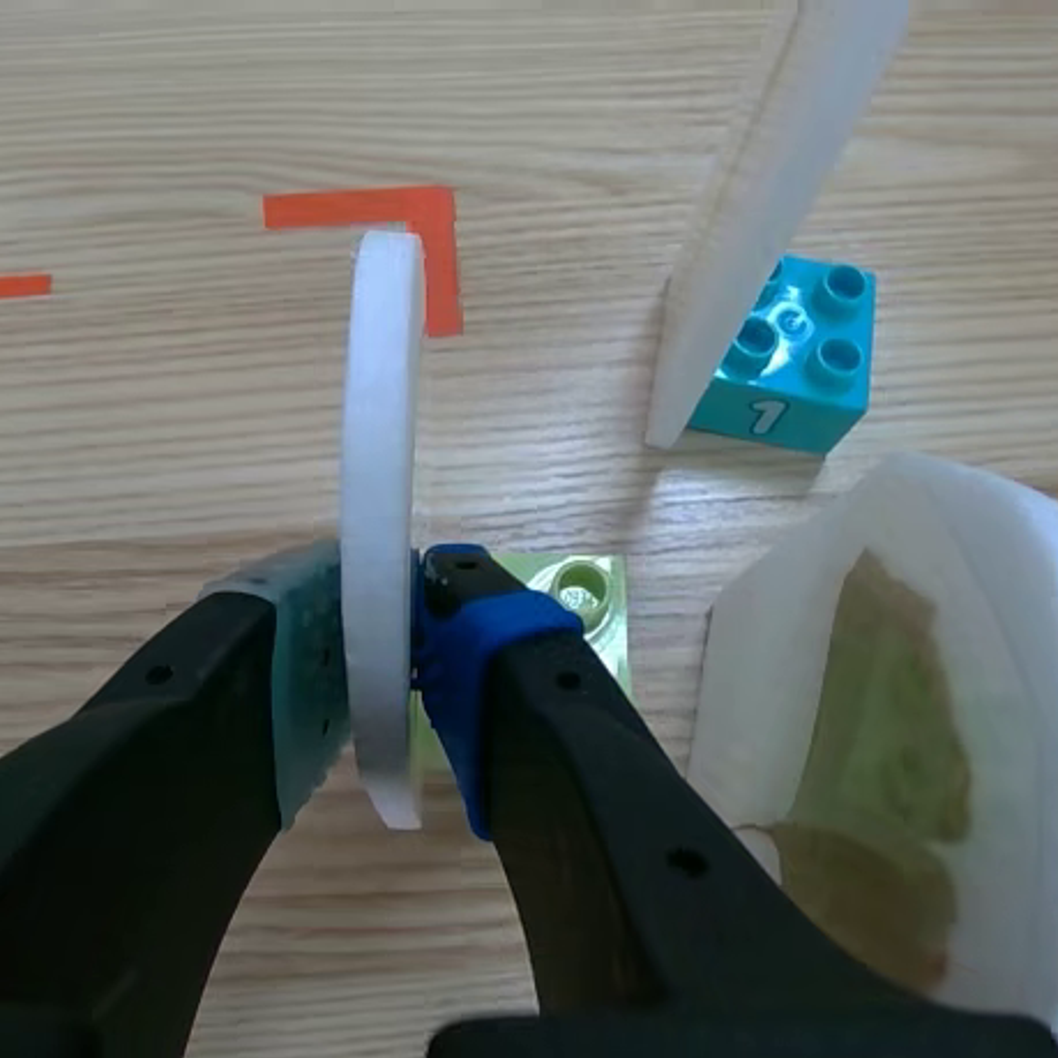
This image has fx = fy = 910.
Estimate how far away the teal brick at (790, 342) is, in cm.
17.7
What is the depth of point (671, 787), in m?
0.070
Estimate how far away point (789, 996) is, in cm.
5.1
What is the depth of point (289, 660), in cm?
9.8
